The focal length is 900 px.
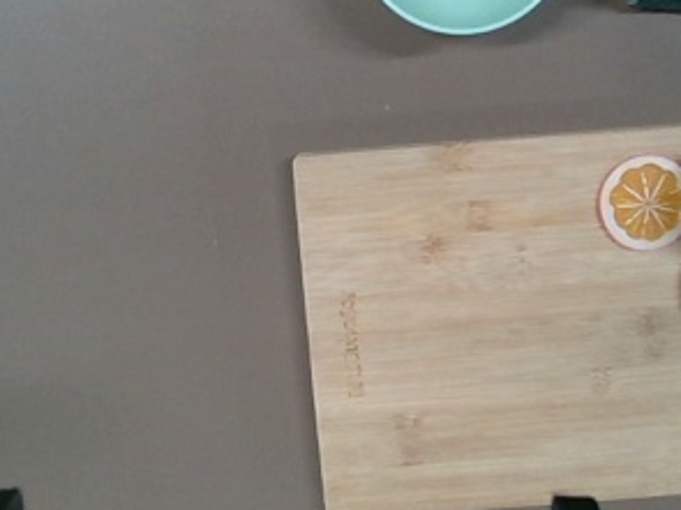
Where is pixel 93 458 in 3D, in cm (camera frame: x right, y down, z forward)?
(-16.3, 13.3, 60.0)

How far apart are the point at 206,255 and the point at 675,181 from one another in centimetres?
28.9

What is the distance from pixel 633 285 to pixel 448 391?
0.131 m

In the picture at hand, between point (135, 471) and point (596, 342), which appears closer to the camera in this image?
point (596, 342)

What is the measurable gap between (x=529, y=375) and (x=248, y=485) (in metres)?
0.199

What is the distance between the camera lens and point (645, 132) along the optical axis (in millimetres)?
524

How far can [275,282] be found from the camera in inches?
22.35

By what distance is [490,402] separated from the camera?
0.567 m

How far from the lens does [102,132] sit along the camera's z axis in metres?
0.549

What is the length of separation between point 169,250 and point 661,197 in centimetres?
30.2

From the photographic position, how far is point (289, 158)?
54.9 centimetres

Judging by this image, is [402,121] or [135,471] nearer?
[402,121]

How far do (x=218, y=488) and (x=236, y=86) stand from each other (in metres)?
0.264

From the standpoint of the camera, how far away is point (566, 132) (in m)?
0.538

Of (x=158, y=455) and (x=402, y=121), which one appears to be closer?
(x=402, y=121)

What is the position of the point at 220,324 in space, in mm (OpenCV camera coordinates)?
(-76, 43, 575)

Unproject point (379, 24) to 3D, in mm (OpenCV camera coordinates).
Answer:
(24, -139, 528)

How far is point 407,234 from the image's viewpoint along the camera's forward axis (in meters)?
0.542

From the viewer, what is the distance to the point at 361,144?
545 millimetres

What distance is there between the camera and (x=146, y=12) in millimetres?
530

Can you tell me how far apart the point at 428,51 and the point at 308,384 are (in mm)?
224
